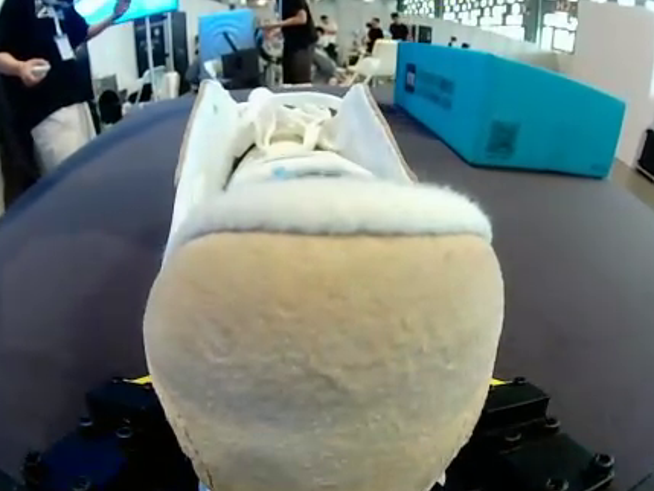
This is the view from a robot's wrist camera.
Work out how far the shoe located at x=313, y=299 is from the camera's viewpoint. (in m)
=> 0.048 m
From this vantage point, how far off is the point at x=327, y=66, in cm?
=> 274.5 cm
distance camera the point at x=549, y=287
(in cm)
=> 18.8 cm
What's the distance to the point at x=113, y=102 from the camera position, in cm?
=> 264.8 cm
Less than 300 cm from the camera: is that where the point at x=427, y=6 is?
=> no
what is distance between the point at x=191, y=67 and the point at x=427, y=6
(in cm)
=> 508.1 cm
